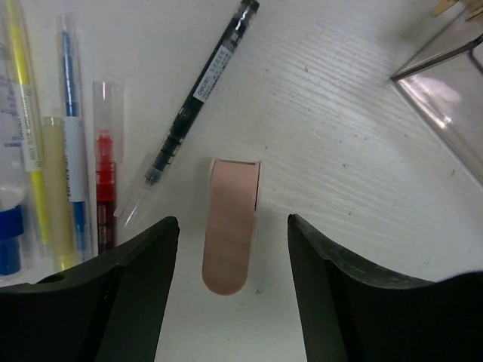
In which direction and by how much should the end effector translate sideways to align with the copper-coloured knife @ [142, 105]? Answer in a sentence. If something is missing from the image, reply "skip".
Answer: skip
